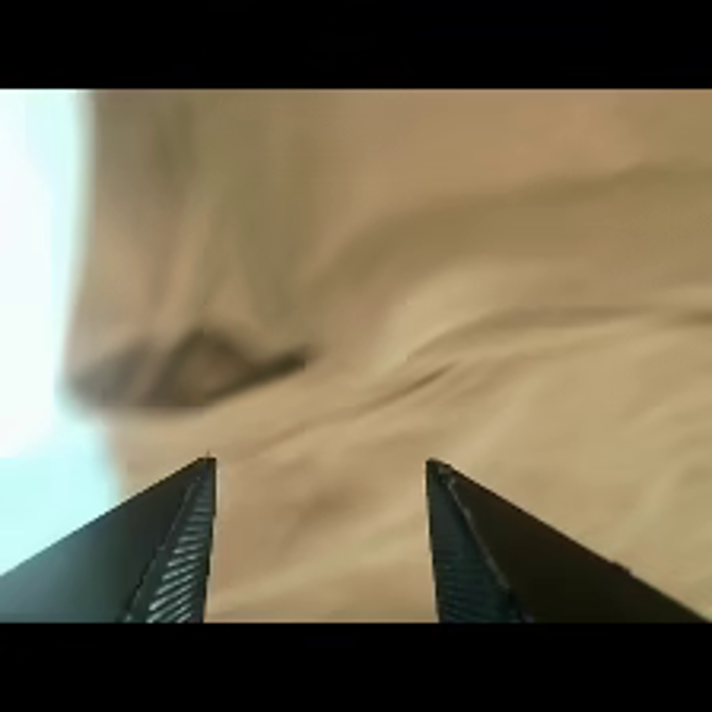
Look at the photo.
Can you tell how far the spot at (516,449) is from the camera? around 24.4 centimetres
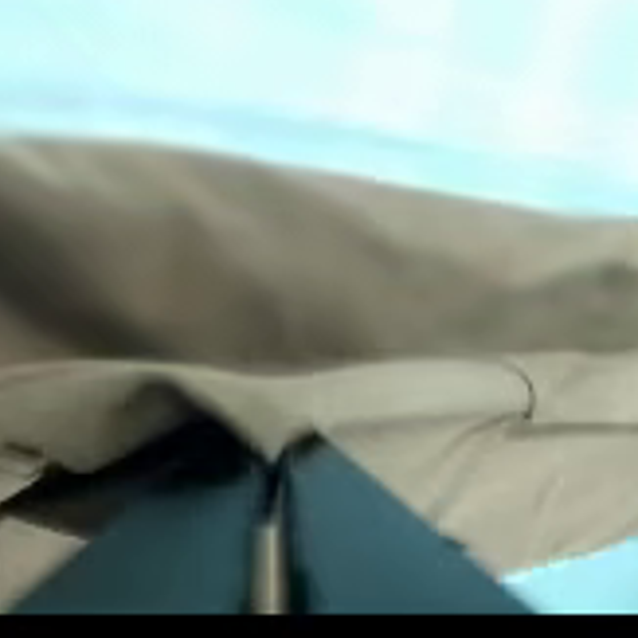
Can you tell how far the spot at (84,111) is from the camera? around 22.0 centimetres
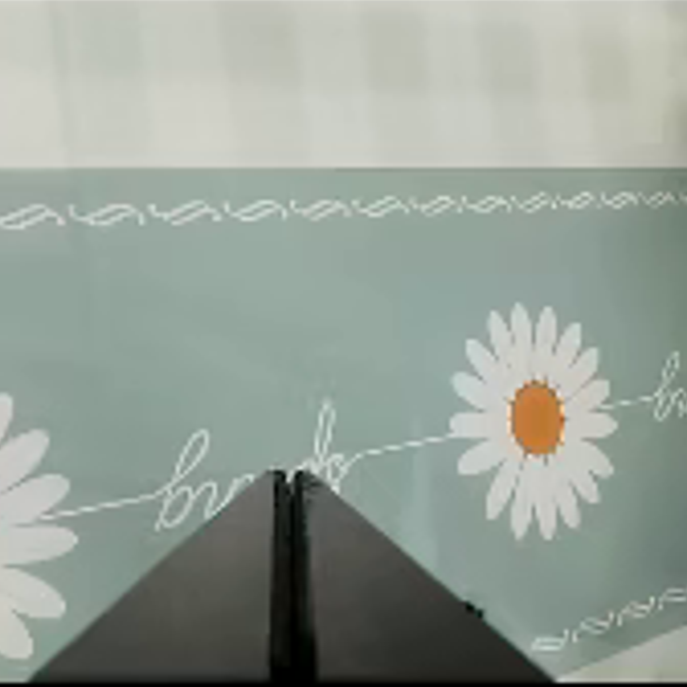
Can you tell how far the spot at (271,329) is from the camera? around 43.3 centimetres
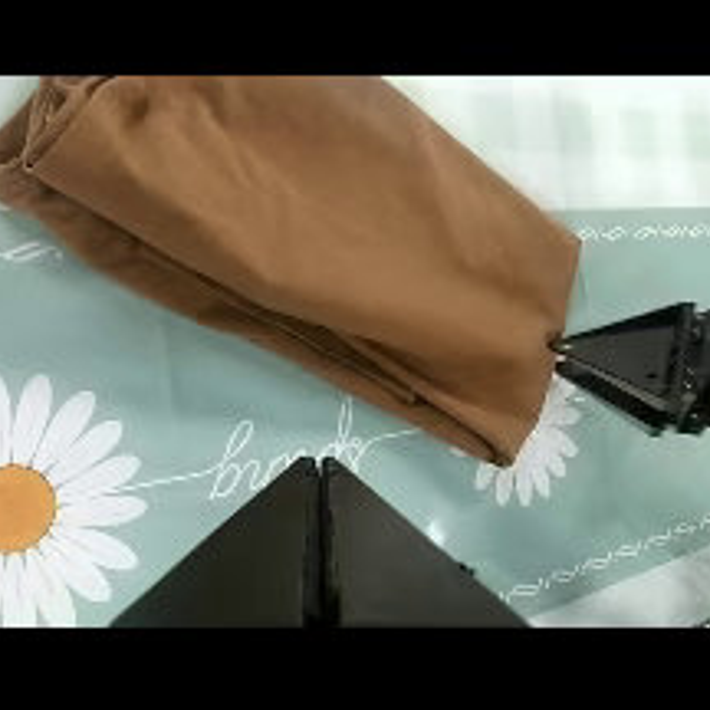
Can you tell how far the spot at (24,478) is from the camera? around 34.5 centimetres
